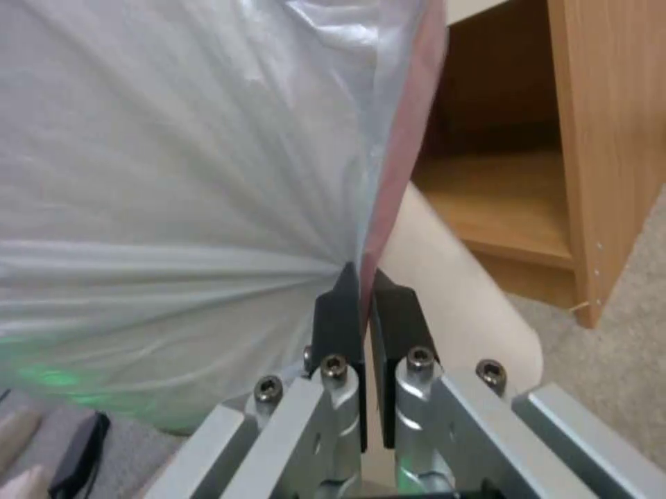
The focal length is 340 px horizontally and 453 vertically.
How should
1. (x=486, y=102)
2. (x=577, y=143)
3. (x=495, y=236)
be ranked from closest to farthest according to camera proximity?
(x=577, y=143)
(x=495, y=236)
(x=486, y=102)

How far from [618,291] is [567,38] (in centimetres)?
25.0

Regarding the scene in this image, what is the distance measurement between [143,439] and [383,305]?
660mm

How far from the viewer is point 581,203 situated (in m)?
0.358

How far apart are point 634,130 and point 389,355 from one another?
49.8 centimetres

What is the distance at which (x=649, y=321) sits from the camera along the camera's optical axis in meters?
0.366

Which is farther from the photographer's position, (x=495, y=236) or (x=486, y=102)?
(x=486, y=102)

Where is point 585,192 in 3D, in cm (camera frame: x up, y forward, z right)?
(4.8, 35.9, 27.1)

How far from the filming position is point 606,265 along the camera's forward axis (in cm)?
40.2

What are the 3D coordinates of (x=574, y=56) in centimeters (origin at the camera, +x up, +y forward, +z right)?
(13.8, 31.3, 22.7)

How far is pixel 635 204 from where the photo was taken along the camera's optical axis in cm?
44.4

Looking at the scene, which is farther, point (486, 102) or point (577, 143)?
point (486, 102)

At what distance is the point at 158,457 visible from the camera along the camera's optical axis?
56.4 centimetres

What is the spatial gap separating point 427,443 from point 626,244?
1.661 feet

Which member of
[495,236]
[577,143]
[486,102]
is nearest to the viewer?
[577,143]

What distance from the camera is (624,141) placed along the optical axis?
401 millimetres

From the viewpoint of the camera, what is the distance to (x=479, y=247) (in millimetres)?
481

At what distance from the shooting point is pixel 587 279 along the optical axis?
0.382 metres

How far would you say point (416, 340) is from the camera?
0.099 meters

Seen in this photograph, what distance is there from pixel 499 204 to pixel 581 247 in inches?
5.85

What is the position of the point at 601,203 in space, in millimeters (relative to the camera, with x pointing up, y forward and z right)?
(41, 381, 306)

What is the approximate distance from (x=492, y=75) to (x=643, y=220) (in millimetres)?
337
